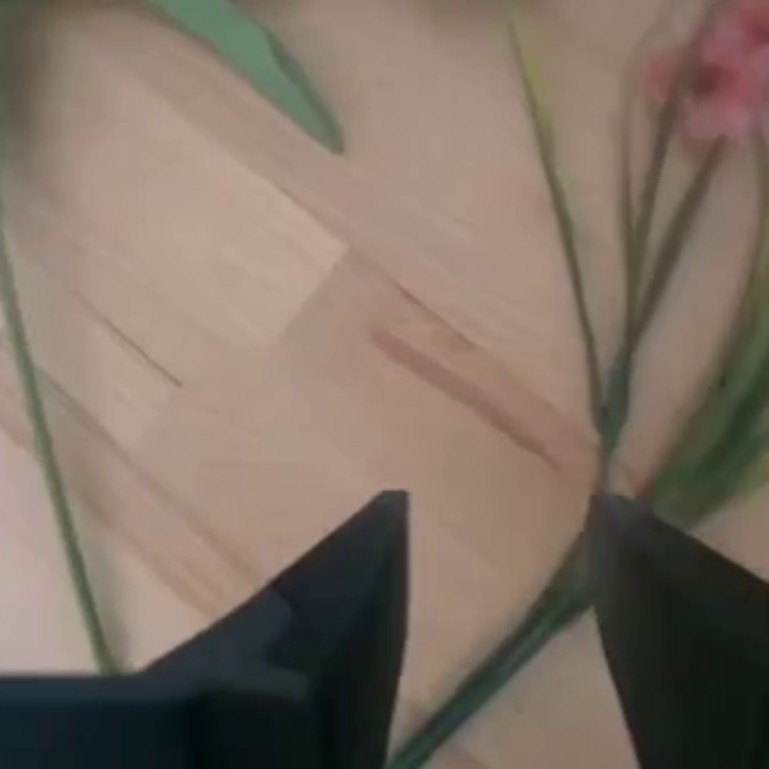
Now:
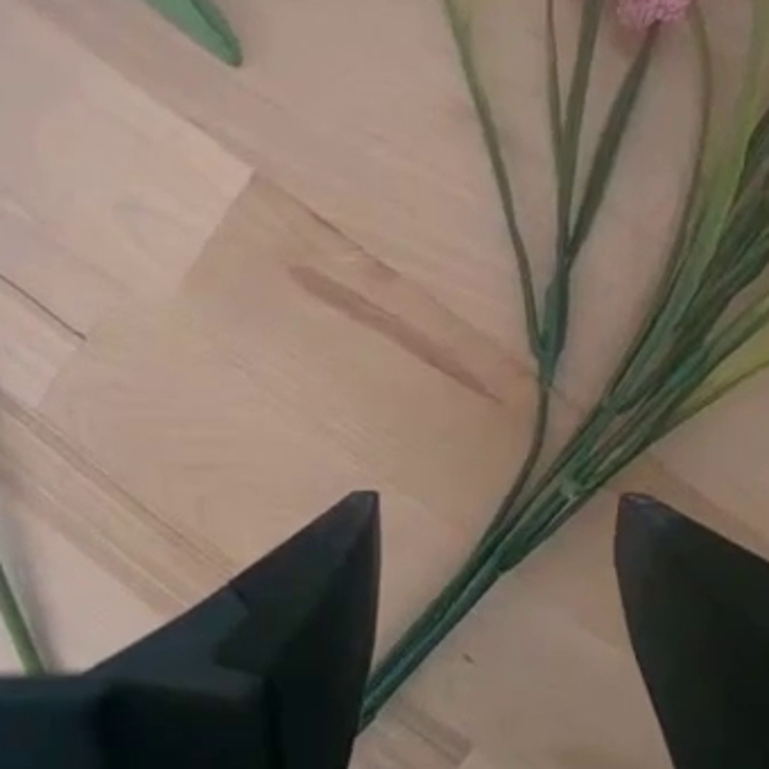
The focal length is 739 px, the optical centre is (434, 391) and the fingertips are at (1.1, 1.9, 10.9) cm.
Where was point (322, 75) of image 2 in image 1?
[415, 165]
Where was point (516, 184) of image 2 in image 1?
[587, 271]
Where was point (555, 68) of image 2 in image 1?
[628, 170]
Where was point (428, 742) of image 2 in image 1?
out of view
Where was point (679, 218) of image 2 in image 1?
[736, 312]
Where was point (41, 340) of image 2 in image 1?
[144, 386]
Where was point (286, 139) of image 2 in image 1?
[379, 219]
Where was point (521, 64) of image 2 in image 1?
[597, 166]
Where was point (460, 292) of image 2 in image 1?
[530, 365]
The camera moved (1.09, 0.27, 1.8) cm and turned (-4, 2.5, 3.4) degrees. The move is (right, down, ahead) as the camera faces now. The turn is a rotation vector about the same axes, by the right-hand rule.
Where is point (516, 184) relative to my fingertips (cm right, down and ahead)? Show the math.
Same point in image 1: (587, 271)
Lens distortion: small
Corrected for the turn = (587, 271) rotated by (4, -2.5, -3.4) degrees = (547, 211)
Shift in x = 547 - 516 = 31 px
Pixels from centre = 547 - 434 = 113 px
Depth = (focal length * move right - pixels from centre * move ahead) / shift = (739 * 1.09 - 113 * 1.8) / 31 = (805.51 - 203.4) / 31 = 602.11 / 31 = 19.4 cm
Right of the camera = (x - centre x) * depth / focal length = (516 - 434) * 19.4 / 739 = 2.2 cm
Down from the camera = (y - centre y) * depth / focal length = (184 - 391) * 19.4 / 739 = -5.4 cm
Offset = (right, down, depth) - fingertips = (2.2, -5.4, 19.4) - (1.1, 1.9, 10.9) = (1.1, -7.3, 8.5) cm
Between the fingers? no
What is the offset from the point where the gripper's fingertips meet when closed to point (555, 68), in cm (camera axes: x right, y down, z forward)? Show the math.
Same point in image 1: (628, 170)
Lens distortion: small
Corrected for the turn = (628, 170) rotated by (4, -2.5, -3.4) degrees = (583, 105)
Shift in y = 105 - 68 = 37 px
Pixels from centre = 105 - 391 = -286 px
Depth = (focal length * move down - pixels from centre * move ahead) / shift = (739 * 0.27 - (-286) * 1.8) / 37 = (199.53 - (-514.8)) / 37 = 714.33 / 37 = 19.3 cm
Right of the camera = (x - centre x) * depth / focal length = (555 - 434) * 19.3 / 739 = 3.2 cm
Down from the camera = (y - centre y) * depth / focal length = (68 - 391) * 19.3 / 739 = -8.4 cm
Offset = (right, down, depth) - fingertips = (3.2, -8.4, 19.3) - (1.1, 1.9, 10.9) = (2.1, -10.3, 8.4) cm
Between the fingers? no
